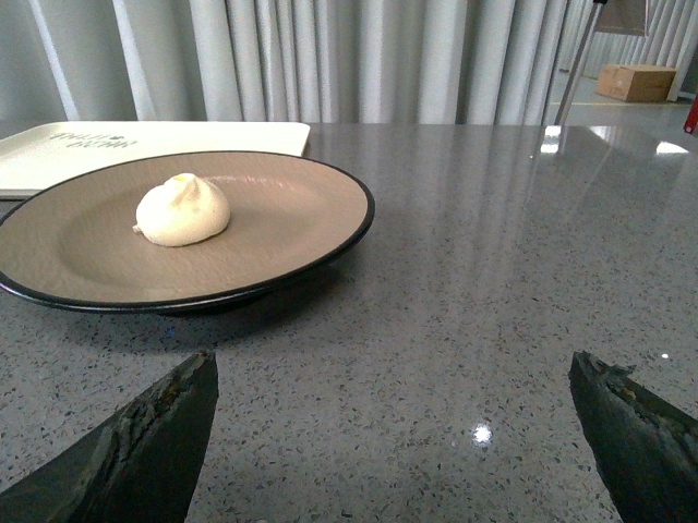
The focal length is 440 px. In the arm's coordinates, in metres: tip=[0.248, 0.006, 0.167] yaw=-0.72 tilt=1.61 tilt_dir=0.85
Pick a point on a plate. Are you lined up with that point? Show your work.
Plate: pixel (73, 255)
Spot straight below the gripper: below the image
Gap right in the image ≈ -0.173 m
Gap up in the image ≈ 0.150 m
Image right, in the arm's axes = (cos(yaw), sin(yaw)) = (cos(-0.72), sin(-0.72)) = (0.752, -0.659)
Image up, in the arm's axes = (-sin(yaw), cos(yaw)) = (0.659, 0.752)
Move = gap right × image right + gap up × image up = -0.173 × (0.752, -0.659) + 0.150 × (0.659, 0.752) = (-0.031, 0.227) m
Goal = tip + move = (0.248, 0.006) + (-0.031, 0.227) = (0.217, 0.233) m
Length of the move = √((-0.031)² + 0.227²) = 0.229 m
Lined up (within 0.02 m)? 0.229 ≥ 0.02, so no
